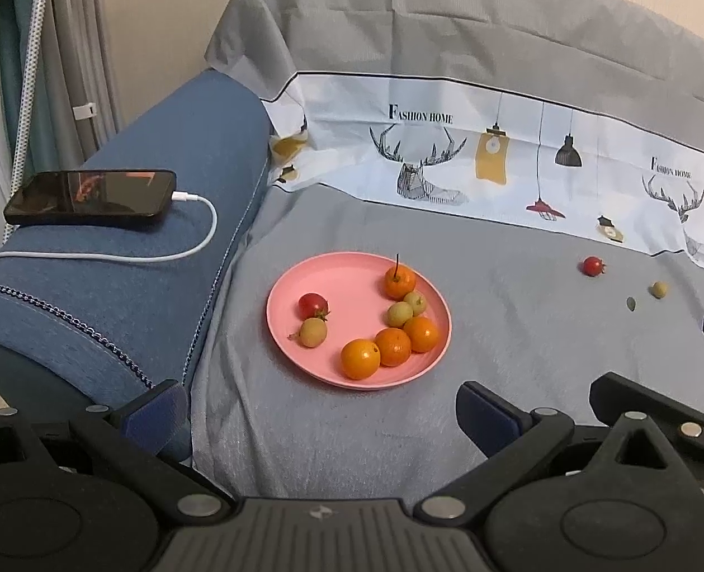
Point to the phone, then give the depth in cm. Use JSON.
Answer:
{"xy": [92, 197], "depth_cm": 30.9}

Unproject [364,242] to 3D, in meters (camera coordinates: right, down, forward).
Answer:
(0.018, -0.060, 0.578)

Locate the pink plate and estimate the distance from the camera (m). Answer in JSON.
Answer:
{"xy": [295, 327], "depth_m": 0.442}

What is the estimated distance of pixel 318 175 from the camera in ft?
2.288

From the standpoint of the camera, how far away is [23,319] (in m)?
0.216

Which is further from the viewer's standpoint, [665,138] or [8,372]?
[665,138]

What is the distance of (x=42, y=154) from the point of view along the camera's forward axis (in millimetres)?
648

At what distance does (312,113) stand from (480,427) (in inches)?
28.03

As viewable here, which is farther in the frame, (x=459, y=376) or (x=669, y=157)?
(x=669, y=157)

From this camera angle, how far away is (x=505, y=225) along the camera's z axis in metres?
0.649

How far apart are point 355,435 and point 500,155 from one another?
0.619 meters

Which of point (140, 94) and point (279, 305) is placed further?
point (140, 94)

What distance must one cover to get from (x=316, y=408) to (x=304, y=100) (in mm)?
561

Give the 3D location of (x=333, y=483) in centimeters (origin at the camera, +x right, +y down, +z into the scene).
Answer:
(-1.4, 16.9, 32.6)

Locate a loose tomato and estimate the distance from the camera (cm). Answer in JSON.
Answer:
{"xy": [592, 266], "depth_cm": 56.6}

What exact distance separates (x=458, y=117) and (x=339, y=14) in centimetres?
29.2

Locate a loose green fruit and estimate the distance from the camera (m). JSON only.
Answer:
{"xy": [658, 289], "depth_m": 0.545}

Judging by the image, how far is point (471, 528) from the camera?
58 millimetres

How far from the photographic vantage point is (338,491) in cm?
32.2

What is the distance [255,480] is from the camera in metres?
0.310

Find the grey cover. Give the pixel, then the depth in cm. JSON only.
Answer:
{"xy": [519, 334], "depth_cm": 47.4}

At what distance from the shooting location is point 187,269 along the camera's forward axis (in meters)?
0.352

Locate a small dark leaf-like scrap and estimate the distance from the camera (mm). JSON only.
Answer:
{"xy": [631, 304], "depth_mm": 530}
